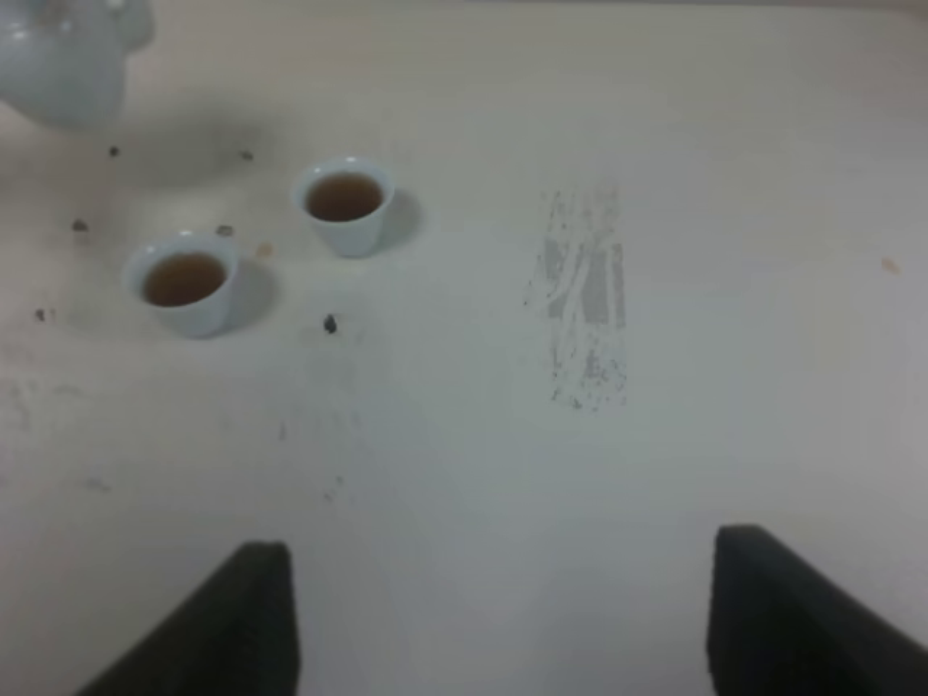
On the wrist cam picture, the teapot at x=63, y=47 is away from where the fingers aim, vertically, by 4 cm up.
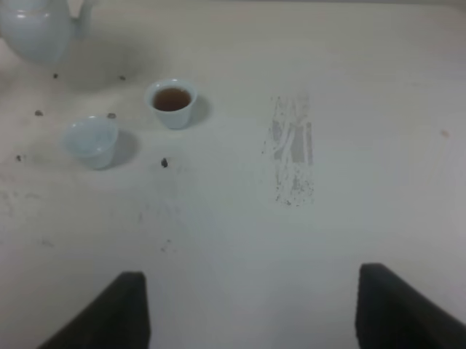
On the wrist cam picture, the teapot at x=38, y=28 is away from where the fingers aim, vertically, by 4 cm up.
